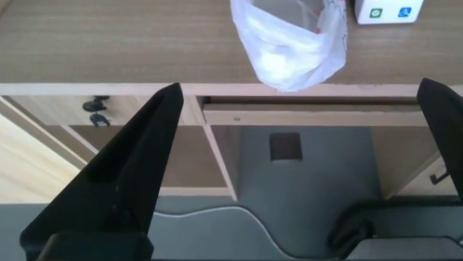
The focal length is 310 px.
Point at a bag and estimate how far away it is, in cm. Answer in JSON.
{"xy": [292, 29], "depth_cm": 32.2}
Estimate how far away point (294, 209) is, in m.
1.021
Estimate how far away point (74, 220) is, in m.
0.071
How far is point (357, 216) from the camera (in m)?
1.011
